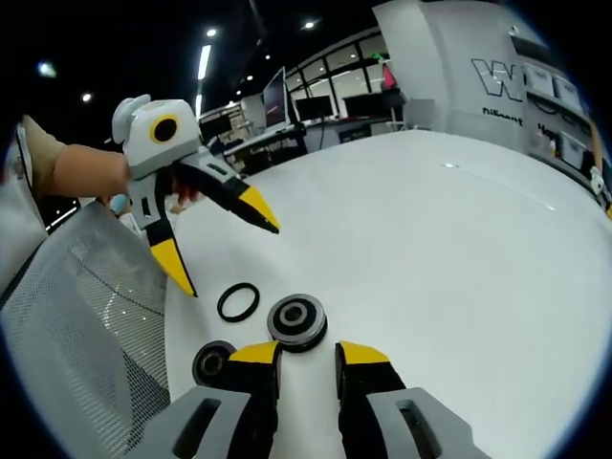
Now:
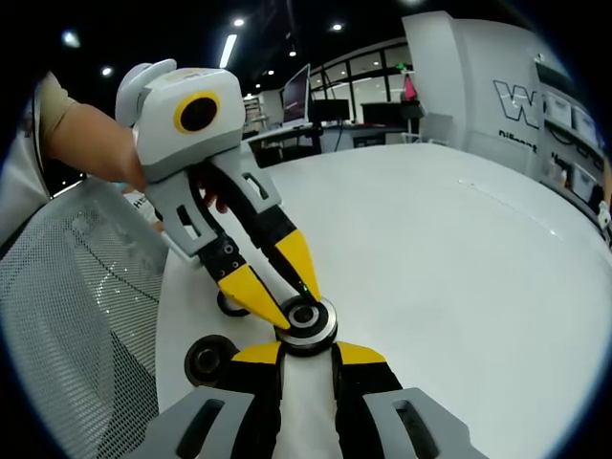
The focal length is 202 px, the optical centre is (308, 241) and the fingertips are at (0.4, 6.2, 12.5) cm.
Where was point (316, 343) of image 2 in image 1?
[308, 339]
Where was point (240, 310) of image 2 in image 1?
[238, 315]
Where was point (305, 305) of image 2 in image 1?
[294, 304]
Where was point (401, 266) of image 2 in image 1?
[389, 256]
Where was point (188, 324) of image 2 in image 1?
[193, 334]
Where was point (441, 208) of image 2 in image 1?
[427, 195]
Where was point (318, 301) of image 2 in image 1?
[306, 299]
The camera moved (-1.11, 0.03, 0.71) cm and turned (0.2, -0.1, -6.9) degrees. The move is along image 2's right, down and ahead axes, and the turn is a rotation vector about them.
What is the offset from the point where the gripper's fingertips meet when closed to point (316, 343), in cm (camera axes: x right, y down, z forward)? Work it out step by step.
Same point in image 1: (308, 339)
Lens distortion: small
With the camera's turn undone = (308, 339) rotated by (-0.2, 0.1, 6.9) degrees = (297, 339)
Disparity in x = 297 - 316 = -19 px
Pixels from centre = 297 - 308 = -11 px
Depth = (focal length · move right - pixels from centre · move ahead) / disparity = (202 · (-1.11) - (-11) · 0.71) / (-19) = (-224.22 - (-7.81)) / (-19) = -216.41 / (-19) = 11.4 cm
Right of the camera ≈ 0.5 cm
Down from the camera ≈ 6.3 cm
Offset = (right, down, depth) - fingertips = (0.5, 6.3, 11.4) - (0.4, 6.2, 12.5) = (0.1, 0.1, -1.1) cm
Between the fingers? yes
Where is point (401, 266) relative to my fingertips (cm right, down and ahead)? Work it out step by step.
Same point in image 1: (389, 256)
Lens distortion: too large to triangulate
Estimated depth ≈ 17.7 cm
Right of the camera ≈ 8.8 cm
Down from the camera ≈ 2.3 cm
Offset = (right, down, depth) - fingertips = (8.8, 2.3, 17.7) - (0.4, 6.2, 12.5) = (8.4, -3.9, 5.2) cm
Between the fingers? no
